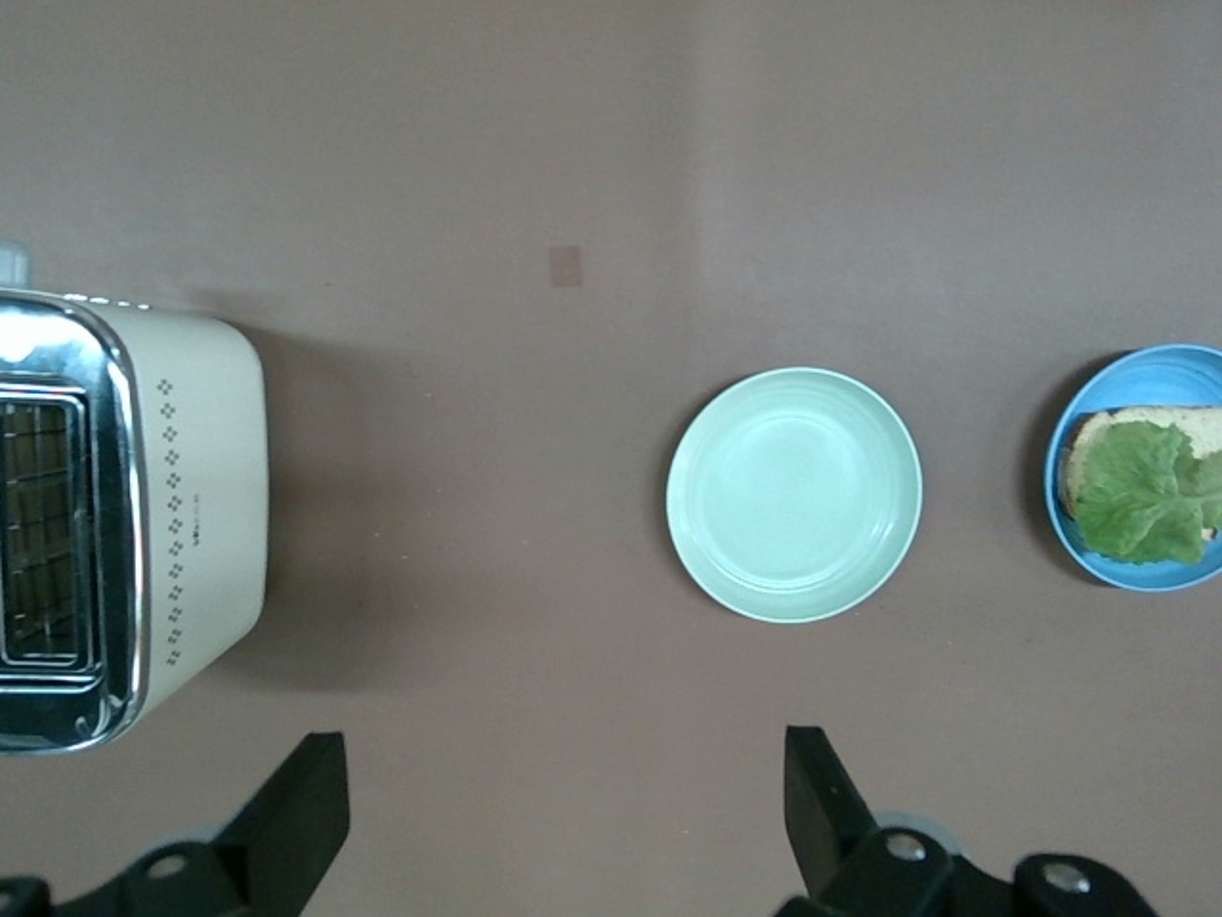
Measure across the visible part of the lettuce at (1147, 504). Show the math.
Physical span ≈ 11.2 cm
Opposite edges: (1147, 423), (1147, 562)
Span in the image = 562 − 423 = 139 px
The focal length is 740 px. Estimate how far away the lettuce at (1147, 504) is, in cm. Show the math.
Depth = focal length × physical span / span in the image = 740 × 11.2 / 139 = 59.6 cm
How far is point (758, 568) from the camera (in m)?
0.586
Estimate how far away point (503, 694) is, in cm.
59.8
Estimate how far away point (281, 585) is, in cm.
57.5
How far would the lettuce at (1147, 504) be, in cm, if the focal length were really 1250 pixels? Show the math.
Depth = focal length × physical span / span in the image = 1250 × 11.2 / 139 = 100.7 cm
